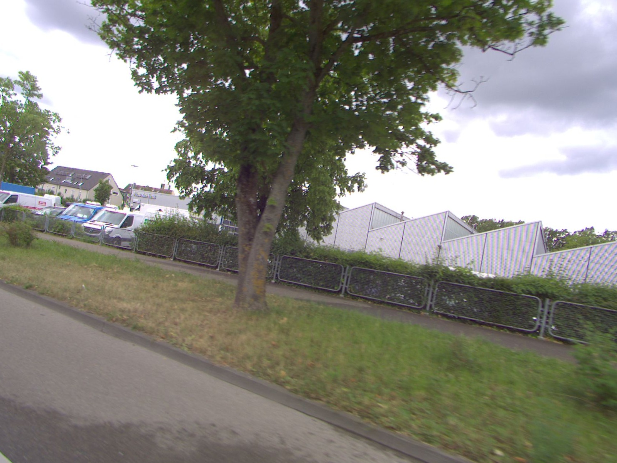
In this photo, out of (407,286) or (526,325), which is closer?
(526,325)

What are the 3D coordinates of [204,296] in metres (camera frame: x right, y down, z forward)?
(-1.96, 1.18, 7.13)

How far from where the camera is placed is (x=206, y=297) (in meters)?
7.27

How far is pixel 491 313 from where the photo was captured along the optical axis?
9243 mm

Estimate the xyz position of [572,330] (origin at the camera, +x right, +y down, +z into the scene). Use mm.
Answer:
(5873, 2108, 8433)

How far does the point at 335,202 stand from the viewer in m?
14.2

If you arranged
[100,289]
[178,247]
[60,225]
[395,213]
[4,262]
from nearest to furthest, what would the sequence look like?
[100,289] < [4,262] < [178,247] < [60,225] < [395,213]

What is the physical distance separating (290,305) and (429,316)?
436cm

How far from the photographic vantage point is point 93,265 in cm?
907

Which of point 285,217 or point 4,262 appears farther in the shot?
point 285,217

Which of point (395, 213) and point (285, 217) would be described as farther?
point (395, 213)

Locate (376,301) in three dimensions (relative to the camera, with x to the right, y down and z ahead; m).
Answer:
(1.91, 1.88, 10.67)

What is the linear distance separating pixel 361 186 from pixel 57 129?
10.2 meters

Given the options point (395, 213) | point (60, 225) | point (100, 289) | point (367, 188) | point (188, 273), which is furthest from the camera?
point (395, 213)

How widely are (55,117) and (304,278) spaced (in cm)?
1002

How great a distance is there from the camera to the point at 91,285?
708cm

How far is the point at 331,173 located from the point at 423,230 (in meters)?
31.4

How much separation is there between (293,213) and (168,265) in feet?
19.2

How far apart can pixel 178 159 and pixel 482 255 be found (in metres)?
35.3

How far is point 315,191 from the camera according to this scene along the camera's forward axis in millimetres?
12174

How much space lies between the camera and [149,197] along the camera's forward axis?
186 ft

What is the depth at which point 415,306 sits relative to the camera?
1025 centimetres

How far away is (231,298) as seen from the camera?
7.45 meters
